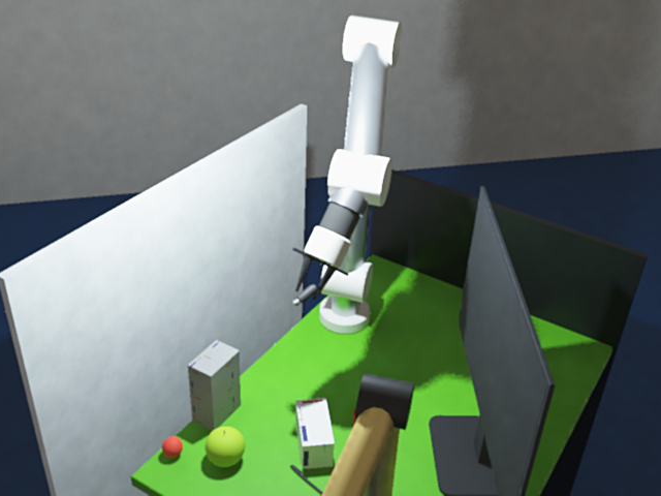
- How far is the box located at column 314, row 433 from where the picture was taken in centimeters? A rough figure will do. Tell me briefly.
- Around 160 cm.
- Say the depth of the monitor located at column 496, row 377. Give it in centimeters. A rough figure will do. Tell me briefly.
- Somewhere near 145 cm.
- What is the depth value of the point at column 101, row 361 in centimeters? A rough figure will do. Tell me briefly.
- 179 cm, roughly.
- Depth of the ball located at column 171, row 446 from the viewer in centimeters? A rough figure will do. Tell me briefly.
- 160 cm.
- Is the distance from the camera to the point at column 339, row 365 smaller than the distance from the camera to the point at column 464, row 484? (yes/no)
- no
